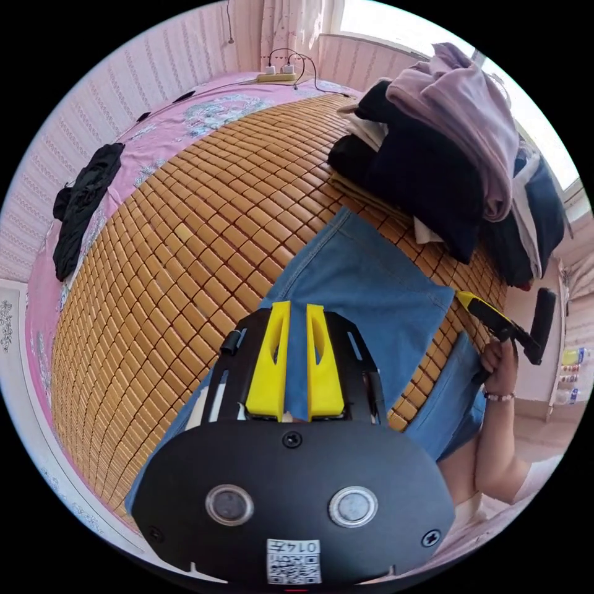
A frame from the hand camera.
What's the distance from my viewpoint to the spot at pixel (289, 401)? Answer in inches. 7.2in.
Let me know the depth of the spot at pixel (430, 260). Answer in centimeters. 22.2cm.
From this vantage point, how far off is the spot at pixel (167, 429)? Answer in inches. 6.6in.
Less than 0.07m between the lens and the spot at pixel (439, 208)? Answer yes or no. No.
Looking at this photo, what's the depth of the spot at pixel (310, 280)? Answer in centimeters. 21.0cm.
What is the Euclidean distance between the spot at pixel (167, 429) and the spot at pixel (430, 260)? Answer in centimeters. 47.6cm.
